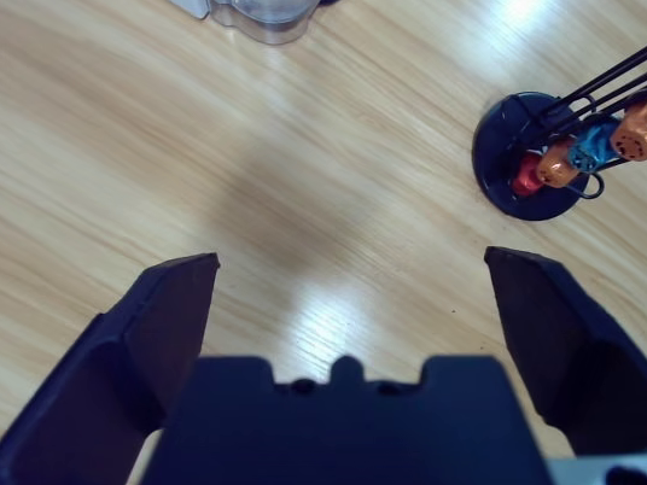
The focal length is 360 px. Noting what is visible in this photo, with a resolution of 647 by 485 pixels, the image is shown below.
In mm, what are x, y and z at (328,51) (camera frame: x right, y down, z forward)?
(5, -152, 301)

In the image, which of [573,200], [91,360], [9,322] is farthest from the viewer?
[573,200]

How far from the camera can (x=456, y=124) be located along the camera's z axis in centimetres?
30.8

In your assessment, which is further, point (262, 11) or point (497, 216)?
point (497, 216)

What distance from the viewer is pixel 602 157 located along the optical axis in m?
0.209

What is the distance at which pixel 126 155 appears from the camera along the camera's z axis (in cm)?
27.8

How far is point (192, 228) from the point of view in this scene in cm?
27.9

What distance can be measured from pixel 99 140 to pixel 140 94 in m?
0.045

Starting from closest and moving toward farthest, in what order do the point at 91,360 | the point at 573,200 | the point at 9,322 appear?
the point at 91,360
the point at 9,322
the point at 573,200

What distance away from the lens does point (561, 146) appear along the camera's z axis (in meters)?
0.239

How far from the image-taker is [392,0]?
30.9 cm

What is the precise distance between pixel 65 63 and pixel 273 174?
16.6 cm

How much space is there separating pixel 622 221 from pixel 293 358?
1.067ft

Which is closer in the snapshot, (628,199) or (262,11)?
(262,11)

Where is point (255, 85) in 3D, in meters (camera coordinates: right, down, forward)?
(-0.052, -0.121, 0.292)

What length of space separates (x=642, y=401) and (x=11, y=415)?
0.357 metres

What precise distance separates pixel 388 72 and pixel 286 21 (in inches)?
3.45

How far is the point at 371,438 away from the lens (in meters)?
0.044

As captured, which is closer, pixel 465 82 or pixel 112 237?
pixel 112 237

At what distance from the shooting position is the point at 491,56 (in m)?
0.315

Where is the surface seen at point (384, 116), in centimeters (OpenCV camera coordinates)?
(5.0, -10.3, 30.2)

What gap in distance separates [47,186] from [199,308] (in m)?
0.237

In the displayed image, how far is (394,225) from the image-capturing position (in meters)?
0.296
